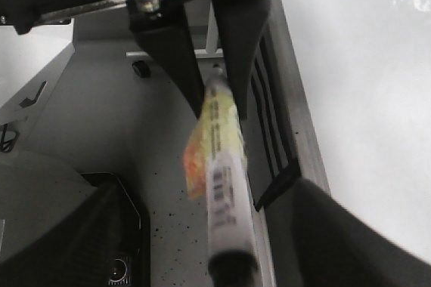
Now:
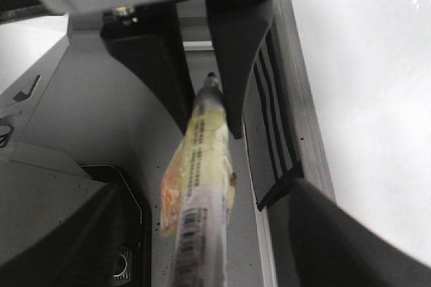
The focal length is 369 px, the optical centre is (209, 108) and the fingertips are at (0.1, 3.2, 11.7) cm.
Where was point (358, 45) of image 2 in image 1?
[345, 44]
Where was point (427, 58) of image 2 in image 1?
[407, 55]
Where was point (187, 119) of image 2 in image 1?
[201, 102]
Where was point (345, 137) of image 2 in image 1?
[336, 130]
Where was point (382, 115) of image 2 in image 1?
[368, 108]
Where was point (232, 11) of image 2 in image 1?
[237, 5]
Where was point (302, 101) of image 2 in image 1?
[295, 97]
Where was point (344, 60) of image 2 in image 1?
[332, 57]
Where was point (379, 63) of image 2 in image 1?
[365, 60]
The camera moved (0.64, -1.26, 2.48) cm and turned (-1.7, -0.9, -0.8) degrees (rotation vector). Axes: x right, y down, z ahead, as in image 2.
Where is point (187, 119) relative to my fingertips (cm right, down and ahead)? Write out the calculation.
In image 1: (201, 102)
Lens distortion: small
Corrected for the turn = (201, 102) rotated by (1.7, 0.9, 0.8) degrees = (207, 91)
Shift in y = 91 − 119 = -28 px
Pixels from centre = 91 − 108 = -17 px
Depth = (focal length × move down − pixels from centre × move ahead) / shift = (369 × (-1.26) − (-17) × 2.48) / (-28) = (-464.94 − (-42.16)) / (-28) = -422.78 / (-28) = 15.1 cm
Right of the camera = (x − centre x) × depth / focal length = (187 − 209) × 15.1 / 369 = -0.9 cm
Down from the camera = (y − centre y) × depth / focal length = (119 − 108) × 15.1 / 369 = 0.5 cm
From the fingertips = (right, down, depth) − fingertips = (-0.9, 0.5, 15.1) − (0.1, 3.2, 11.7) = (-1.0, -2.7, 3.4) cm
Between the fingers? no
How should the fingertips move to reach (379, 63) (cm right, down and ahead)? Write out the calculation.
In image 1: (365, 60)
Lens distortion: small
Corrected for the turn = (365, 60) rotated by (1.7, 0.9, 0.8) degrees = (373, 51)
Shift in y = 51 − 63 = -12 px
Pixels from centre = 51 − 108 = -57 px
Depth = (focal length × move down − pixels from centre × move ahead) / shift = (369 × (-1.26) − (-57) × 2.48) / (-12) = (-464.94 − (-141.36)) / (-12) = -323.58 / (-12) = 27.0 cm
Right of the camera = (x − centre x) × depth / focal length = (379 − 209) × 27.0 / 369 = 12.4 cm
Down from the camera = (y − centre y) × depth / focal length = (63 − 108) × 27.0 / 369 = -3.3 cm
From the fingertips = (right, down, depth) − fingertips = (12.4, -3.3, 27.0) − (0.1, 3.2, 11.7) = (12.3, -6.5, 15.3) cm
Between the fingers? no
